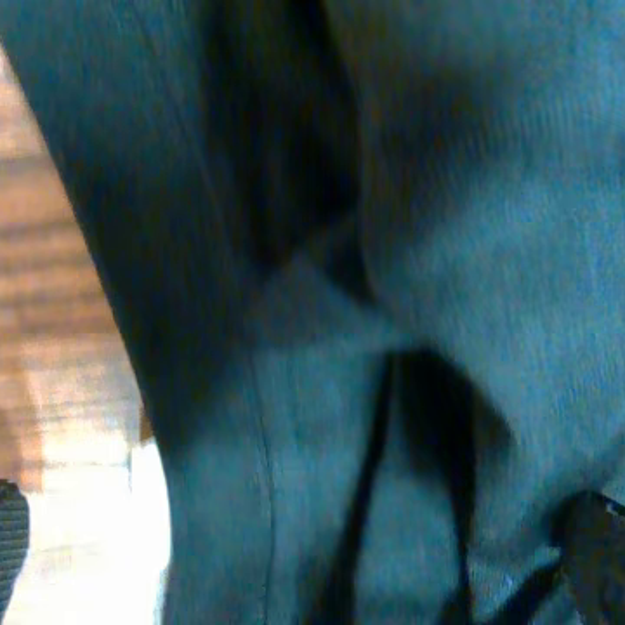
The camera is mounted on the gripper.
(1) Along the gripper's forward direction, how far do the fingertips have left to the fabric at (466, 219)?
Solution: roughly 0.011 m
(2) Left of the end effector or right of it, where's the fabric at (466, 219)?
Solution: right
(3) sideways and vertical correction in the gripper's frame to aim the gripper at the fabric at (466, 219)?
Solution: right 0.026 m and up 0.048 m
